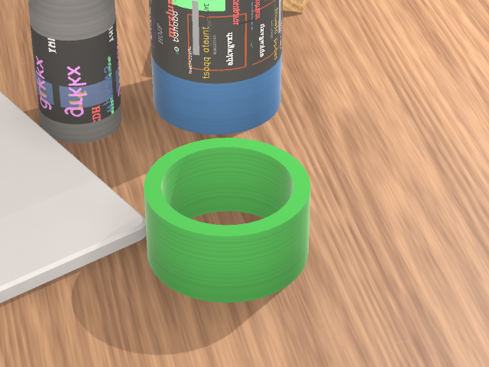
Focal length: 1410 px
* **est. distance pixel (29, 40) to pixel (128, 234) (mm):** 258
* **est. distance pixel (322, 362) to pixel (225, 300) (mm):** 72
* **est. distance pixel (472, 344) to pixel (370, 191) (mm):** 148
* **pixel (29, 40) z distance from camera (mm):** 1037
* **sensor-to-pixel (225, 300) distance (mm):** 801
